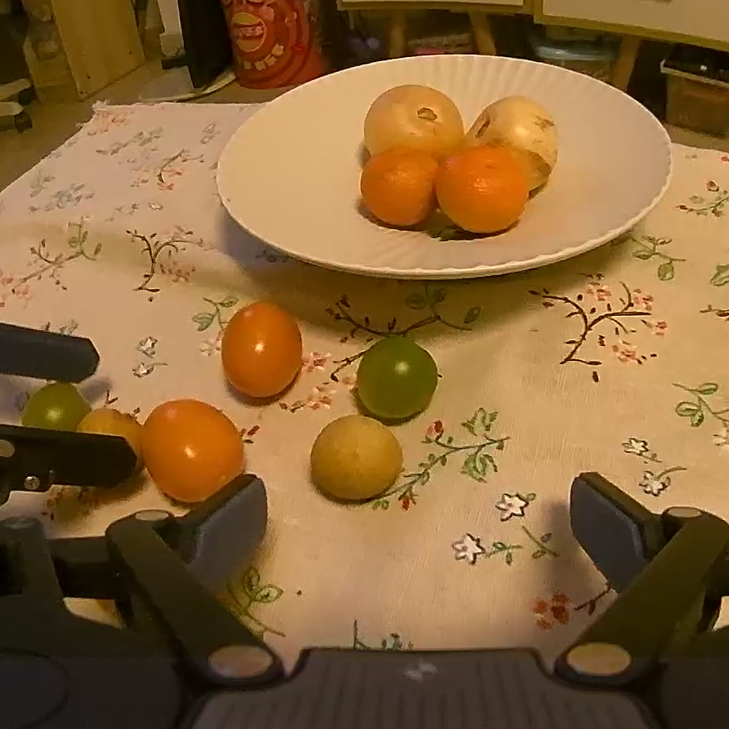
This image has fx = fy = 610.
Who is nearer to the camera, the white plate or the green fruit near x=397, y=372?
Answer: green fruit
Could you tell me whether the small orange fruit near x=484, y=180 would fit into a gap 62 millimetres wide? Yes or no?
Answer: Yes.
